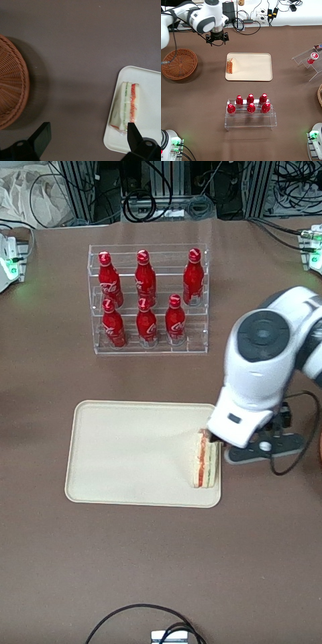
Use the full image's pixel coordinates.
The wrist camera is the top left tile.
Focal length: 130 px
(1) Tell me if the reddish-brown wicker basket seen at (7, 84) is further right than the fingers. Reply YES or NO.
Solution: NO
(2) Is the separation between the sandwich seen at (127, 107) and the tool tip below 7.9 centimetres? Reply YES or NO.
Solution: NO
